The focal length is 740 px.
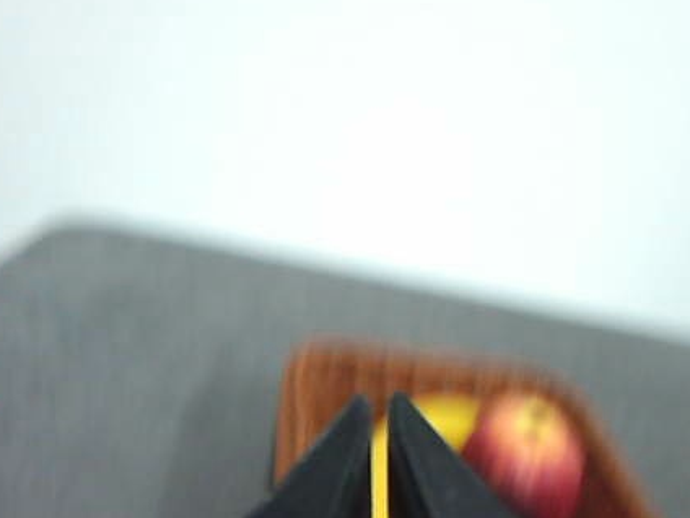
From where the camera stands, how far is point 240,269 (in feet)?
2.536

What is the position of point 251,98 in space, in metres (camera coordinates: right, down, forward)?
(-0.094, -0.161, 0.744)

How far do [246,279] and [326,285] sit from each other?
8.4cm

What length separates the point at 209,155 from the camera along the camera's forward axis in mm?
764

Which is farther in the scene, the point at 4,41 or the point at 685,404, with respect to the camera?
the point at 4,41

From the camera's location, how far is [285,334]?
25.74 inches

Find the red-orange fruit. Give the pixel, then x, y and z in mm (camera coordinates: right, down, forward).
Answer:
(531, 456), at (101, 107, 399)

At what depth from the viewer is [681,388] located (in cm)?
69.9

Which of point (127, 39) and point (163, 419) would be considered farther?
point (127, 39)

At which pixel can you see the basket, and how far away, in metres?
(321,393), 0.473 metres

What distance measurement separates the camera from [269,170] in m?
0.769

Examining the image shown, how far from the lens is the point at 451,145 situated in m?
0.754

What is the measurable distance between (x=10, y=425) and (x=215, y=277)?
29.7 cm

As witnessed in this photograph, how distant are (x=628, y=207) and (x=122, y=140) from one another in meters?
0.529

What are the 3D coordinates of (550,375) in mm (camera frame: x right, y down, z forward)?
(185, 105, 661)

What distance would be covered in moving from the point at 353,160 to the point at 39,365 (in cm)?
36.4

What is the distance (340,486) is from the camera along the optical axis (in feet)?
0.300

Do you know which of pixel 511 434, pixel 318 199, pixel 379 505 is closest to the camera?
pixel 379 505

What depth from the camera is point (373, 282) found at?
806 millimetres
